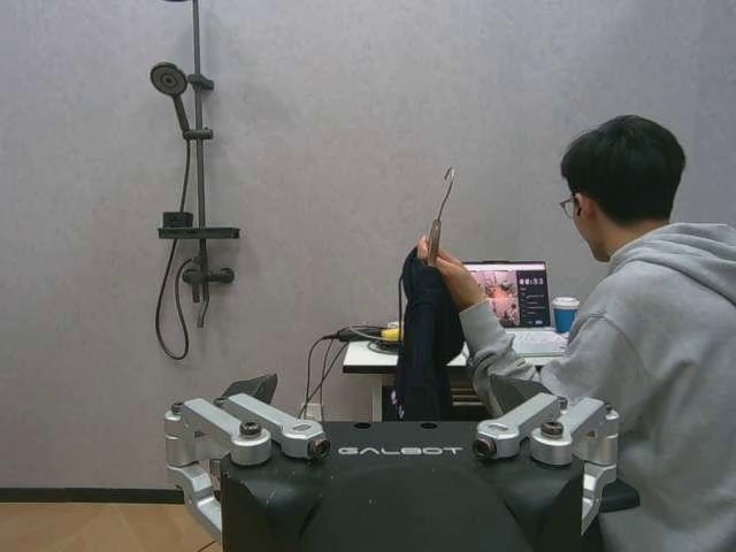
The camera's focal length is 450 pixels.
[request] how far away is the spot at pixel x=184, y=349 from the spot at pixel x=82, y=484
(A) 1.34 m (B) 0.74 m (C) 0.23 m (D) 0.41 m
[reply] B
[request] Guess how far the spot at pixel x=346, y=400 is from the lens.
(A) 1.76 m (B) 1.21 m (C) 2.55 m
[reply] A
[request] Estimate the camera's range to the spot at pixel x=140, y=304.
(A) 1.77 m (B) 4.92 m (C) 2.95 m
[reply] A
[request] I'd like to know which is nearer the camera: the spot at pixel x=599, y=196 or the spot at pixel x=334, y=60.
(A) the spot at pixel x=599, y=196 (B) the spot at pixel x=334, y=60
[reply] A
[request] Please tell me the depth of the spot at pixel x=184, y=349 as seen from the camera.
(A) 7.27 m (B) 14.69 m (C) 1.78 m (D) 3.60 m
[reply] C
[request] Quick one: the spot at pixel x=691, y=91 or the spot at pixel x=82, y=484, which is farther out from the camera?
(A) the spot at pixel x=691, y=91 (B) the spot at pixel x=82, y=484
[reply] B
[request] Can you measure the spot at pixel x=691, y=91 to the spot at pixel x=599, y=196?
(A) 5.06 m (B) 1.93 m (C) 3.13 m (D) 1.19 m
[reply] D
